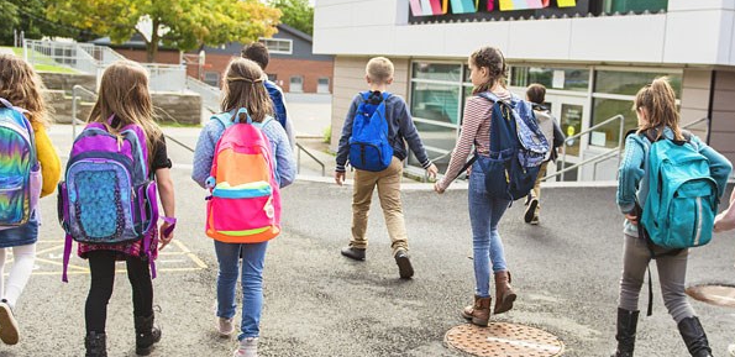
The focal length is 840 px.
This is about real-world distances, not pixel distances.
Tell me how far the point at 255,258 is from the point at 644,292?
12.4ft

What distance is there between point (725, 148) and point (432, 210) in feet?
21.9

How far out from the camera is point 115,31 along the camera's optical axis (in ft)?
128

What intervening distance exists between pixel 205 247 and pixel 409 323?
2.57 m

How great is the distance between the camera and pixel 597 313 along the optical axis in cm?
618

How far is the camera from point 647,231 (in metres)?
4.51

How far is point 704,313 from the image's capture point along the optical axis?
636 centimetres

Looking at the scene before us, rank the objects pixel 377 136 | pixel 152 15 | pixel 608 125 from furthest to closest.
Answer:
1. pixel 152 15
2. pixel 608 125
3. pixel 377 136

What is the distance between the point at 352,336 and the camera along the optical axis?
17.5 feet

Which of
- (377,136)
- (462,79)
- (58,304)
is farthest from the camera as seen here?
(462,79)

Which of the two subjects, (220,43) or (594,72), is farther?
(220,43)

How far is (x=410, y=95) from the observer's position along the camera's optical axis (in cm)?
2230

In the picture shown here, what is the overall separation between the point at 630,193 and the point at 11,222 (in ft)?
10.8

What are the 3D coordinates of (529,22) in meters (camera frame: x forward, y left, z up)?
(17.13, -3.30, 3.17)

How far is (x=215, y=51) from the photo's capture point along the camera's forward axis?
203 feet

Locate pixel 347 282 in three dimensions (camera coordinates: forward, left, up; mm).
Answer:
(6632, 155, -816)

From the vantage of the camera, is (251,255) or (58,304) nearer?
(251,255)

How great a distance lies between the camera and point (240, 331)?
5.01 m

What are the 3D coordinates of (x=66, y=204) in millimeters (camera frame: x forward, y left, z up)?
(4234, 1507, -130)

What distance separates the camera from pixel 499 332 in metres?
5.56

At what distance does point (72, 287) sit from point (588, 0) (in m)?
12.5

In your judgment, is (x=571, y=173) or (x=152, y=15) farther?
(x=152, y=15)

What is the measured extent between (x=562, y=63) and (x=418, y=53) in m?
4.94
